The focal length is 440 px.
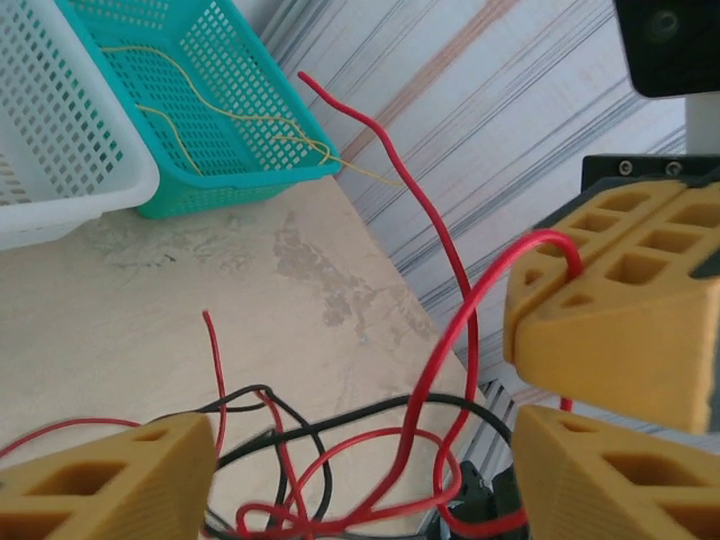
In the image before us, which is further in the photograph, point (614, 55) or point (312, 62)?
point (312, 62)

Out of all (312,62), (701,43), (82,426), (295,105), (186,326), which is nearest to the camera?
(701,43)

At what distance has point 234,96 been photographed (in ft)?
1.964

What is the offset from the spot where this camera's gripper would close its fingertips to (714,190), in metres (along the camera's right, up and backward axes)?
(0.090, 0.054, -0.016)

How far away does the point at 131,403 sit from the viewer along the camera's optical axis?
0.339 meters

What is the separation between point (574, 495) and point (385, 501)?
43.8 cm

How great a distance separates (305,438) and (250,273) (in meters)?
0.188

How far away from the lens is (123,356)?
35.4 centimetres

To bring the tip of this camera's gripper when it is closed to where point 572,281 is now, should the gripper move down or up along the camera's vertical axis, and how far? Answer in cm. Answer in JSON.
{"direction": "up", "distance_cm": 3.1}

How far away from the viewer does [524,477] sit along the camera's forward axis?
0.089 meters

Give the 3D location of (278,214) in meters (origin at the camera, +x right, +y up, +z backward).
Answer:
(-0.104, 0.071, -0.590)

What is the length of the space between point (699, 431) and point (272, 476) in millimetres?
365

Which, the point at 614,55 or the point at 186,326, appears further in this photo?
the point at 614,55

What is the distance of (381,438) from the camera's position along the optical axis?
0.501m

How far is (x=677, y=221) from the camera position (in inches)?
4.20

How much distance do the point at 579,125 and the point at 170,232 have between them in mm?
554

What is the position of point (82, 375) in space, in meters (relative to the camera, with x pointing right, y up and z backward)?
(-0.205, -0.081, -0.327)

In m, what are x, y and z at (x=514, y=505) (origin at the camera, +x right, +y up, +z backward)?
(0.151, -0.226, -0.412)

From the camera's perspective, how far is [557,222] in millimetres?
125

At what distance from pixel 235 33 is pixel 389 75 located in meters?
0.260

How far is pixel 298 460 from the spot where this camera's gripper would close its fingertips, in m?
0.356

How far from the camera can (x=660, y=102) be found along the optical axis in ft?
1.836

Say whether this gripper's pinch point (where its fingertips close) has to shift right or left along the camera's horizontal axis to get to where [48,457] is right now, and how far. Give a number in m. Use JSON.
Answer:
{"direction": "left", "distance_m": 0.052}

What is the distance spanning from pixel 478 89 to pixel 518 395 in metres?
0.504

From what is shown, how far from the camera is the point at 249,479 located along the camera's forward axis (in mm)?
370

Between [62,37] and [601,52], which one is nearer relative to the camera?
[62,37]

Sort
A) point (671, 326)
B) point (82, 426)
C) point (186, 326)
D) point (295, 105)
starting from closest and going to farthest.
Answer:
point (671, 326) → point (82, 426) → point (186, 326) → point (295, 105)
